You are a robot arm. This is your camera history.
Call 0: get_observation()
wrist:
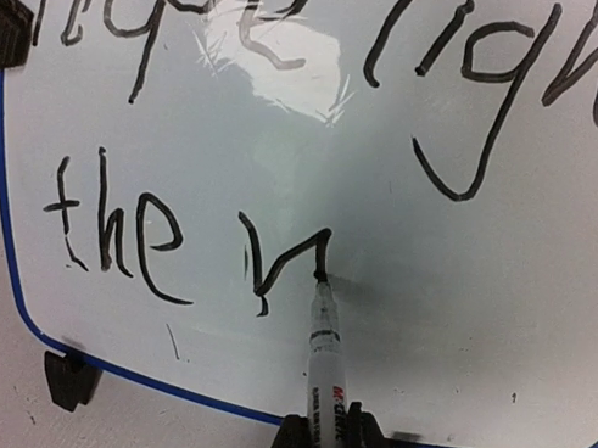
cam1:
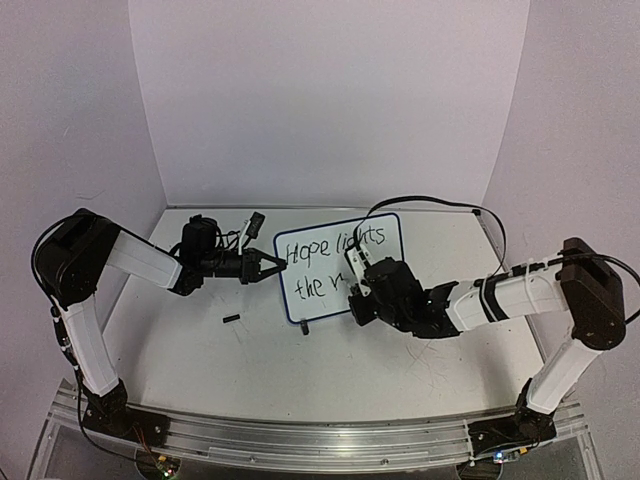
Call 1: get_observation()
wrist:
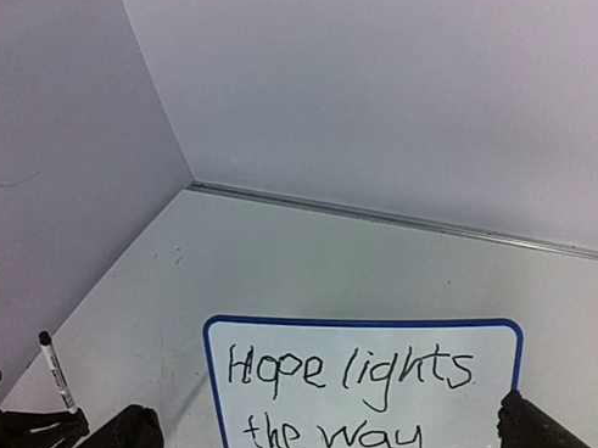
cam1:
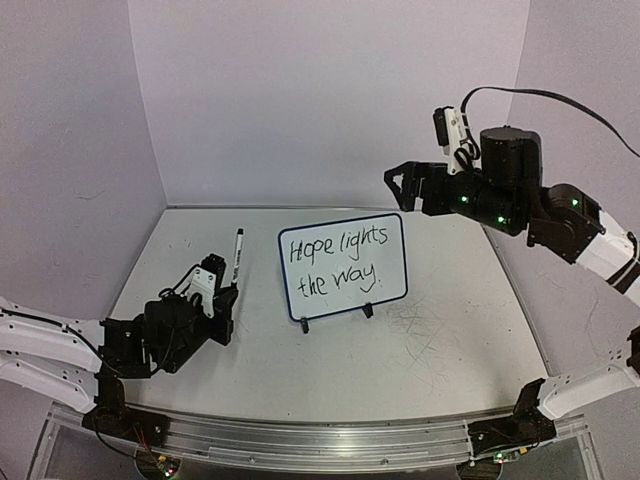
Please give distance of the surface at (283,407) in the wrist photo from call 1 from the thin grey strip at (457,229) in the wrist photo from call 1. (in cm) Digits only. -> 45.4
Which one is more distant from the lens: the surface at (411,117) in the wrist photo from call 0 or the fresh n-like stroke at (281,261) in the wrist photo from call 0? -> fresh n-like stroke at (281,261) in the wrist photo from call 0
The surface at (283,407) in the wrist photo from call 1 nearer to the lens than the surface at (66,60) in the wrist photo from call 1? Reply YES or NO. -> YES
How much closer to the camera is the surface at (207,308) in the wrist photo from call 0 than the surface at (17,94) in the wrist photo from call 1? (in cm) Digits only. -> 43.4
